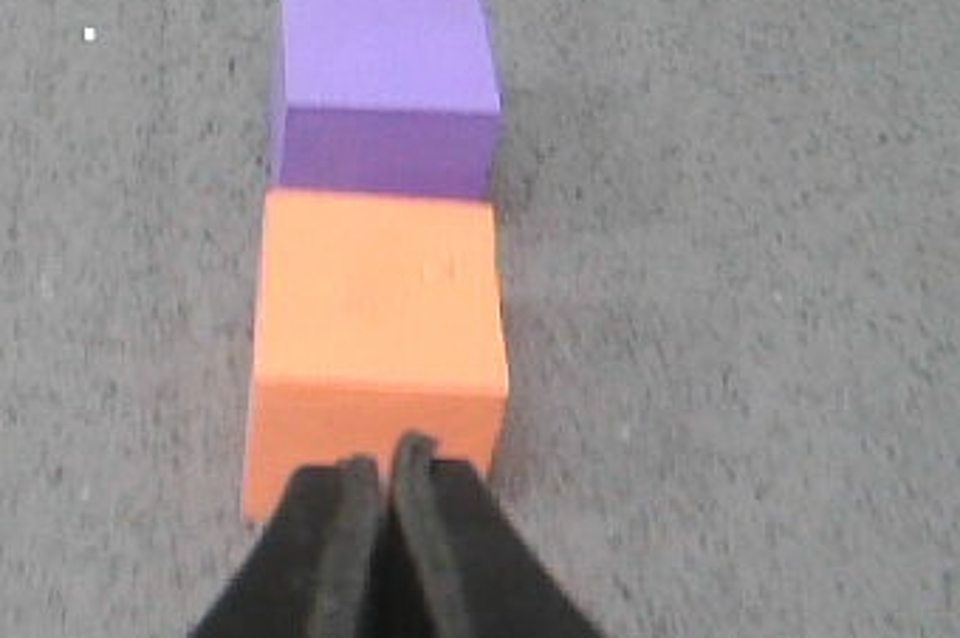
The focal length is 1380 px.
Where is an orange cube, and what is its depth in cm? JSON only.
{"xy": [382, 326], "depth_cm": 32.5}
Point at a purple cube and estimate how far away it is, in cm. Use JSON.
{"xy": [388, 105], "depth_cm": 38.2}
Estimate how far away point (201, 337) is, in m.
0.394
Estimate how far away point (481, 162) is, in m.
0.399
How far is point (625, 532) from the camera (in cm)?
36.6
